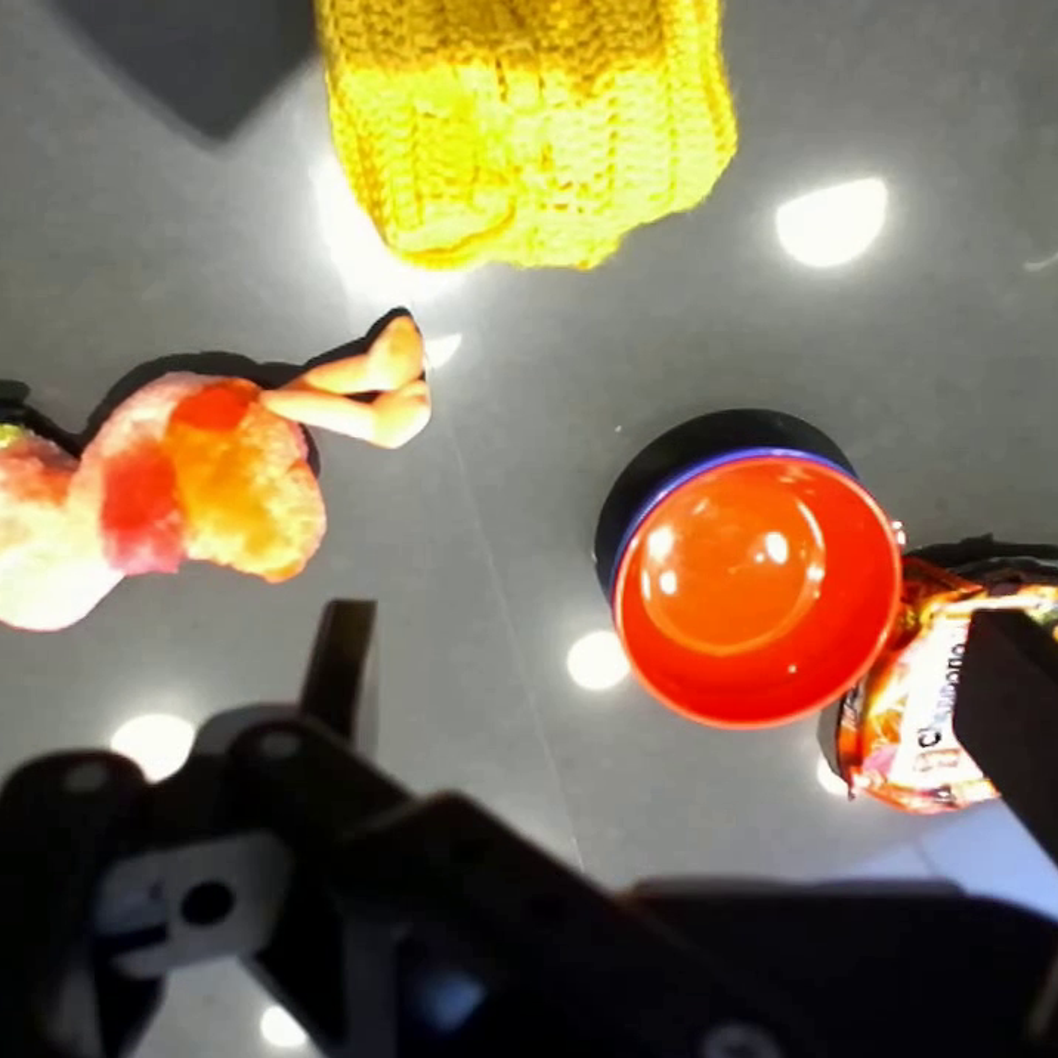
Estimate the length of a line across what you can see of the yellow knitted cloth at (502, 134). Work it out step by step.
Actual size ~ 16.8 cm
Edge pixels: (334, 134), (736, 134)
Size in pixels = 736 - 334 = 402 px
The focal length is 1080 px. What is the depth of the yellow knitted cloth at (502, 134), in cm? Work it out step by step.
Distance from the camera = focal length * actual size / size in pixels = 1080 * 16.8 / 402 = 45.1 cm
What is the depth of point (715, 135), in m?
0.45
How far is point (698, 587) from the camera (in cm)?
55.0
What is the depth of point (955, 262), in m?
0.51
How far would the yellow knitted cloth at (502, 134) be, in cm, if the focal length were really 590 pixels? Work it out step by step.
Distance from the camera = focal length * actual size / size in pixels = 590 * 16.8 / 402 = 24.7 cm
